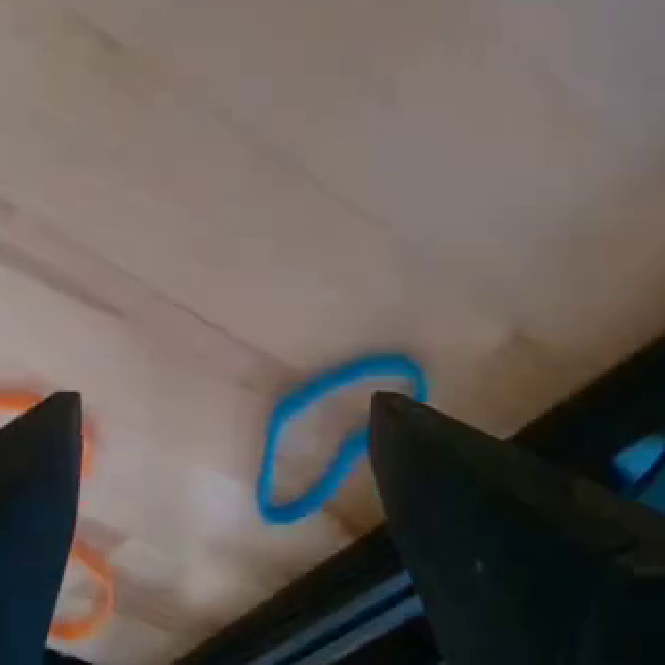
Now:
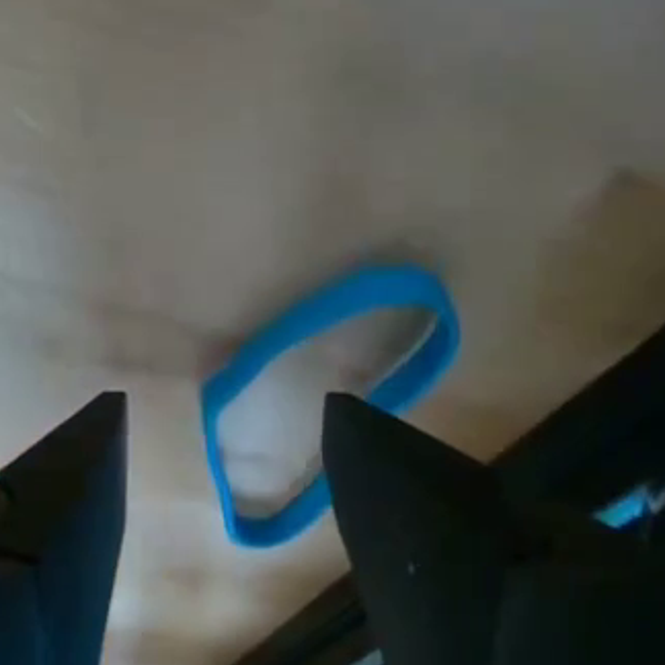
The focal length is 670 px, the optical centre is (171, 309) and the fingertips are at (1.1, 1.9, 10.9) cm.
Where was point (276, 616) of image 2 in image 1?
[268, 588]
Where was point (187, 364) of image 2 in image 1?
[269, 388]
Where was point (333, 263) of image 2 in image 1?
[367, 350]
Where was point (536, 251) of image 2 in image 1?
[471, 363]
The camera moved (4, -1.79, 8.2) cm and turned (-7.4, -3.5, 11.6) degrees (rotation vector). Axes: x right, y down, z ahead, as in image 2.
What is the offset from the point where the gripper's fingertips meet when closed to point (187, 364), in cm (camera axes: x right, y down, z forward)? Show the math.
Match in image 1: (269, 388)
Lens distortion: small
With the camera's turn undone = (269, 388) rotated by (7.4, 3.5, -11.6) degrees = (316, 276)
Parallax in x = 316 − 187 = 129 px
Pixels from centre = 316 − 171 = 145 px
Depth = (focal length × move right − pixels from centre × move ahead) ÷ parallax = (670 × 4 − 145 × 8.2) ÷ 129 = (2680 − 1189) ÷ 129 = 1491 ÷ 129 = 11.6 cm
Right of the camera = (x − centre x) × depth ÷ focal length = (187 − 171) × 11.6 ÷ 670 = 0.3 cm
Down from the camera = (y − centre y) × depth ÷ focal length = (364 − 309) × 11.6 ÷ 670 = 1.0 cm
Offset = (right, down, depth) − fingertips = (0.3, 1.0, 11.6) − (1.1, 1.9, 10.9) = (-0.8, -0.9, 0.7) cm
Would closing now pinch that exact spot? maybe
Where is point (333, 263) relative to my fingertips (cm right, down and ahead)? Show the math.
Match in image 1: (367, 350)
Lens distortion: small
With the camera's turn undone = (367, 350) rotated by (7.4, 3.5, -11.6) degrees = (409, 218)
Parallax in x = 409 − 333 = 76 px
Pixels from centre = 409 − 171 = 238 px
Depth = (focal length × move right − pixels from centre × move ahead) ÷ parallax = (670 × 4 − 238 × 8.2) ÷ 76 = (2680 − 1951.6) ÷ 76 = 728.4 ÷ 76 = 9.6 cm
Right of the camera = (x − centre x) × depth ÷ focal length = (333 − 171) × 9.6 ÷ 670 = 2.3 cm
Down from the camera = (y − centre y) × depth ÷ focal length = (263 − 309) × 9.6 ÷ 670 = -0.7 cm
Offset = (right, down, depth) − fingertips = (2.3, -0.7, 9.6) − (1.1, 1.9, 10.9) = (1.2, -2.6, -1.3) cm
Would closing now pinch that exact spot? no
